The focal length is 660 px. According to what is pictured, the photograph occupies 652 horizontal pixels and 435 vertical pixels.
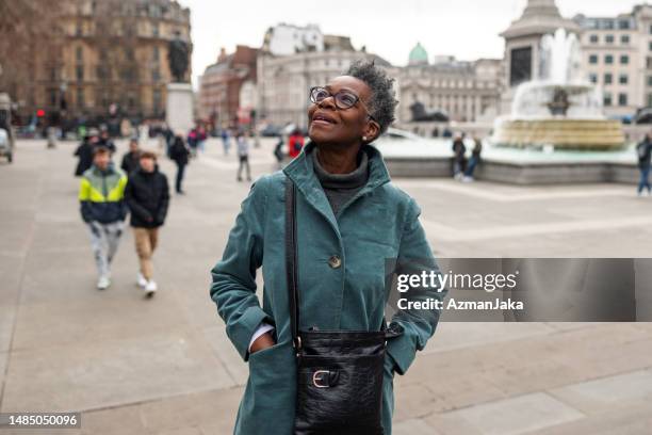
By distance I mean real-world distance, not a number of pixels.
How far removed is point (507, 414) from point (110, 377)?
294cm

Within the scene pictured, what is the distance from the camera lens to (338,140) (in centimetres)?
237

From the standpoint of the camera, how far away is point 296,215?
7.49ft

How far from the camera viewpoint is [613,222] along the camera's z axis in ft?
41.2

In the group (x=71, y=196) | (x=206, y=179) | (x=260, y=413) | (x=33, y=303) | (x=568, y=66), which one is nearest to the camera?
(x=260, y=413)

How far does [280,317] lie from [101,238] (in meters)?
6.06

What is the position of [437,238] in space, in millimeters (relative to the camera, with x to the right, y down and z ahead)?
(1821, 340, 10867)

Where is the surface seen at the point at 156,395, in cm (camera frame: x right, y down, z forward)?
(-122, 128, 479)

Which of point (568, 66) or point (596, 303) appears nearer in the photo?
point (596, 303)

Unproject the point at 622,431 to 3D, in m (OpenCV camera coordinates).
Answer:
(1.88, 1.35, 4.21)

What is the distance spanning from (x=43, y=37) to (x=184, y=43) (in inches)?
577

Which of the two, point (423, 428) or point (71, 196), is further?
point (71, 196)

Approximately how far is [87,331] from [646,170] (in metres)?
15.4

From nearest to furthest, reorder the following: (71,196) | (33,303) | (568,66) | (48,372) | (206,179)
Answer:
1. (48,372)
2. (33,303)
3. (71,196)
4. (206,179)
5. (568,66)

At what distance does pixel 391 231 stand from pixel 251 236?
500mm

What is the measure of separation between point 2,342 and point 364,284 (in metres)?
4.77

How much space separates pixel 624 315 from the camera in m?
3.39

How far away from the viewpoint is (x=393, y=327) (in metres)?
2.40

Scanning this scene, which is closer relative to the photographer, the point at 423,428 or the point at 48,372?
the point at 423,428

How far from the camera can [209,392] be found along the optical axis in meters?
4.84

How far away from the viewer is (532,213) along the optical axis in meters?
13.7

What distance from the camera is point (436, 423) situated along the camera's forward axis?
14.2ft

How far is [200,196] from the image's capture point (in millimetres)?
16812
